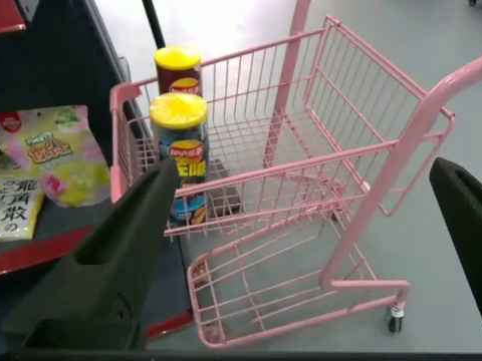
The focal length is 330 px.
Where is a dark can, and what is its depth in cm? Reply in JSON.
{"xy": [176, 58], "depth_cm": 49.2}
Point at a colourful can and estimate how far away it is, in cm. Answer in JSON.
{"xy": [179, 109], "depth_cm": 38.6}
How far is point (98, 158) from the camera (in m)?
0.638
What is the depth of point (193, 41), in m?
2.199
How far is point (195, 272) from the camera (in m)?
1.010
